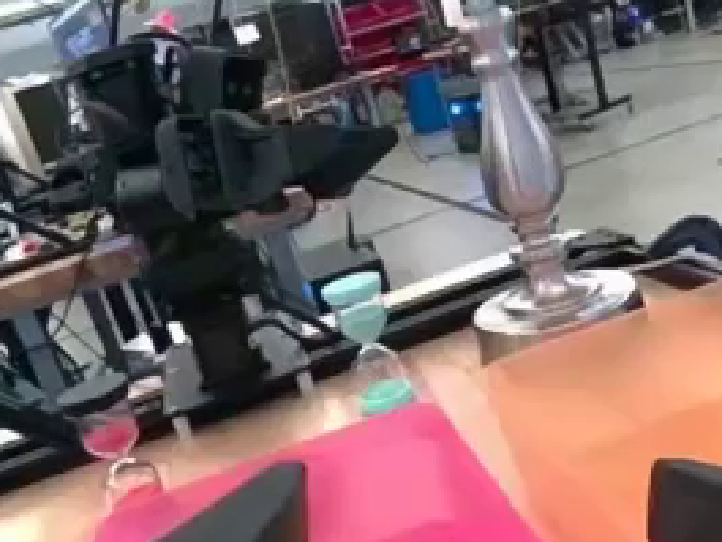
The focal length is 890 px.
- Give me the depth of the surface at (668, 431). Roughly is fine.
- Looks like 50 centimetres.
